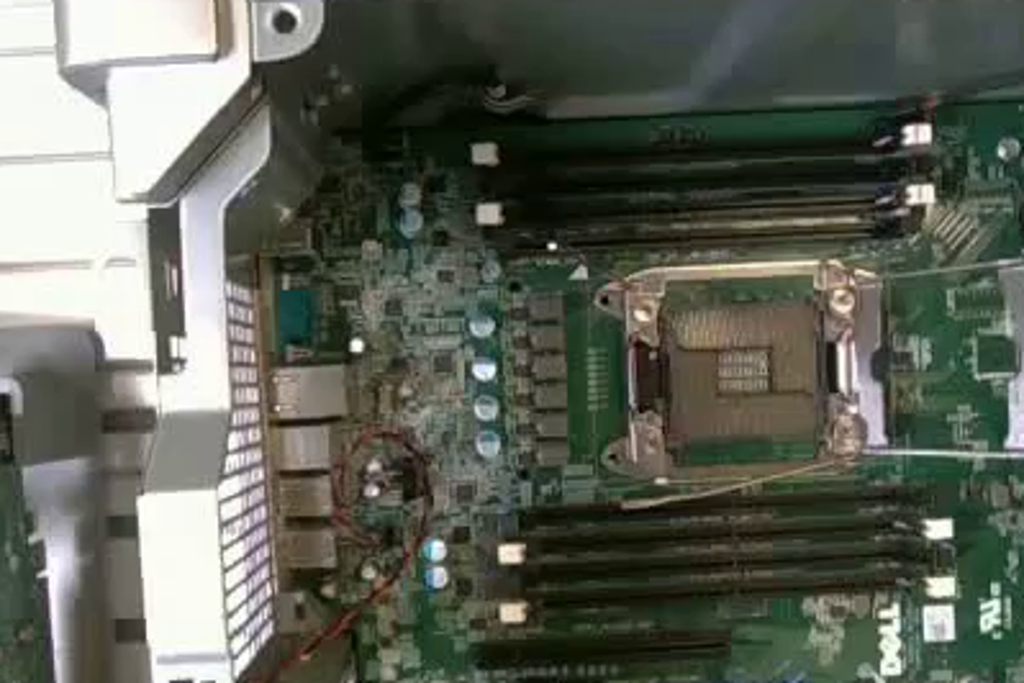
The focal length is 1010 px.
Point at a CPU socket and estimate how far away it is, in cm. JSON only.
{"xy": [750, 355], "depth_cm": 35.8}
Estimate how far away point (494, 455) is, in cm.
36.1
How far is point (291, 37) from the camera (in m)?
0.210
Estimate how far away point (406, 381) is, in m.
0.360
